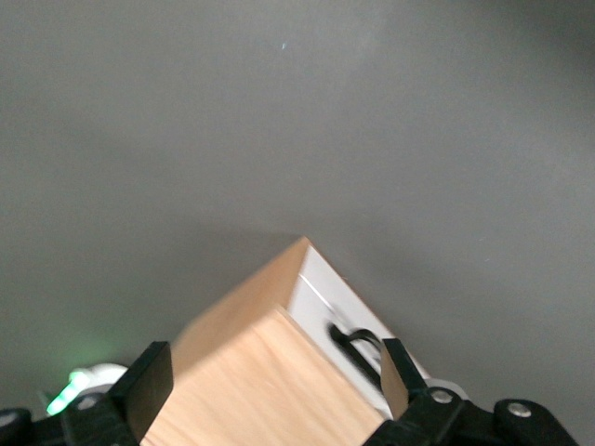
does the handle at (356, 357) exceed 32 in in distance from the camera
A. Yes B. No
B
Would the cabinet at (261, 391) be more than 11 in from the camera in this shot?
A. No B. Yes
B
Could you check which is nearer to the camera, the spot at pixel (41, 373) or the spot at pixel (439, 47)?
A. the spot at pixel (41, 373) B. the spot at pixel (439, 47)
B
